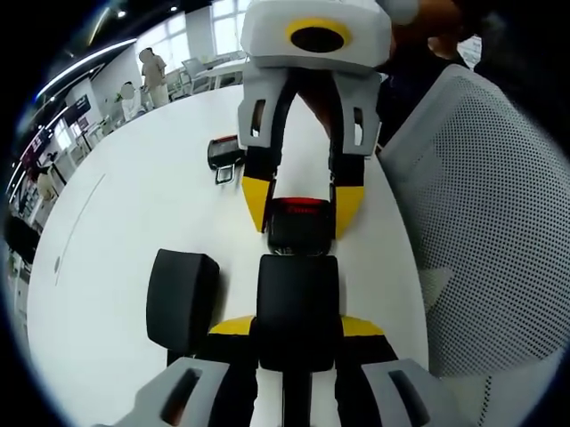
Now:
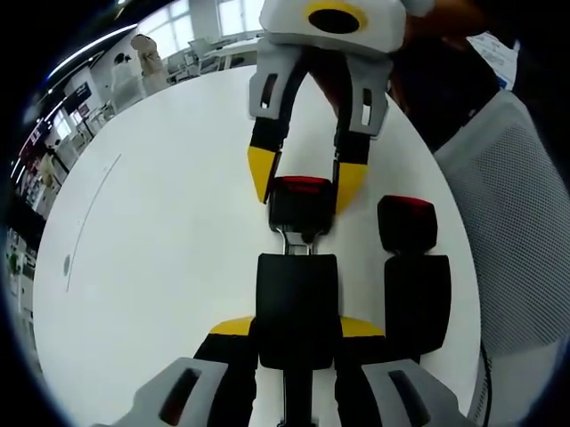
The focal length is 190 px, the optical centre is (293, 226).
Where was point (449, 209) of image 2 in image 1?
[386, 207]
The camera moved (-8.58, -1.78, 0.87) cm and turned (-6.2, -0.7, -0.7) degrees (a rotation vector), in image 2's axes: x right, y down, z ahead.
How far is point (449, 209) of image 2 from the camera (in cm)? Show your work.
In image 1: (386, 207)
Lens distortion: too large to triangulate
Depth by eye ≈ 17.0 cm
